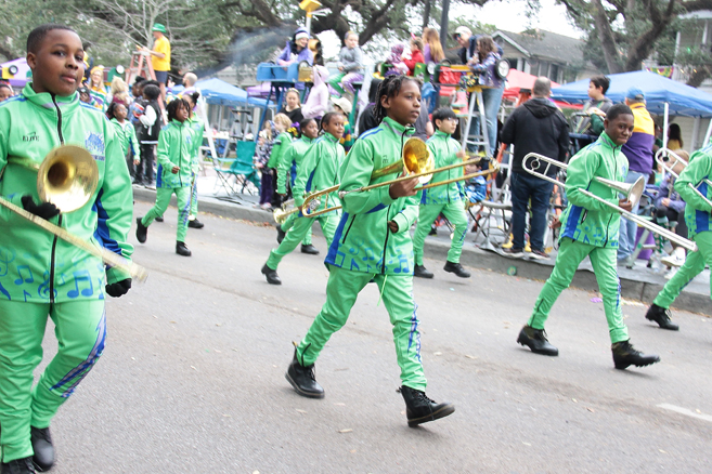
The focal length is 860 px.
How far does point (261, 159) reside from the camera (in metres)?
16.1

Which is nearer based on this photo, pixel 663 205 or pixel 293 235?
pixel 293 235

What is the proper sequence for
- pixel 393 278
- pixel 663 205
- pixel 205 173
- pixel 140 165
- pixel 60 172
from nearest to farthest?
pixel 60 172, pixel 393 278, pixel 663 205, pixel 140 165, pixel 205 173

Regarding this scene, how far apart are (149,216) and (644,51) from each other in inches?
803

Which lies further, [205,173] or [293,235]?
[205,173]

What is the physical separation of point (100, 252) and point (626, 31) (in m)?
27.4

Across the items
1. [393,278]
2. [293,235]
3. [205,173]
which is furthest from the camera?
[205,173]

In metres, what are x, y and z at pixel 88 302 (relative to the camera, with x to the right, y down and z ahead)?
(-1.08, 0.26, 3.45)

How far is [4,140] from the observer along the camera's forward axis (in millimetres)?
3326

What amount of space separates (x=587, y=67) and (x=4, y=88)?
36.3 m

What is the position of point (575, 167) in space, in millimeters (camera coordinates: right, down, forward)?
(1681, -533, 6644)

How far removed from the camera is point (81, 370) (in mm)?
3513

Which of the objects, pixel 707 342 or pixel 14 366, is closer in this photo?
pixel 14 366

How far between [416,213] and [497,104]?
872 centimetres

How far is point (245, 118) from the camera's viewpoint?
2510cm

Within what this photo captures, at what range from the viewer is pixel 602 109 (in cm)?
1129

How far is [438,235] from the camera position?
13.3 metres

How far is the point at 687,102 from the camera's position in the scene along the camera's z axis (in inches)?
588

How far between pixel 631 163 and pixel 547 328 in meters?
3.76

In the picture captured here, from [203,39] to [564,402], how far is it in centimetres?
2643

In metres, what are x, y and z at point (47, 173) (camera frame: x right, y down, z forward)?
(-1.16, -0.24, 3.23)

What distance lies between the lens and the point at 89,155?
3.32 m

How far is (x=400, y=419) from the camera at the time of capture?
4903mm
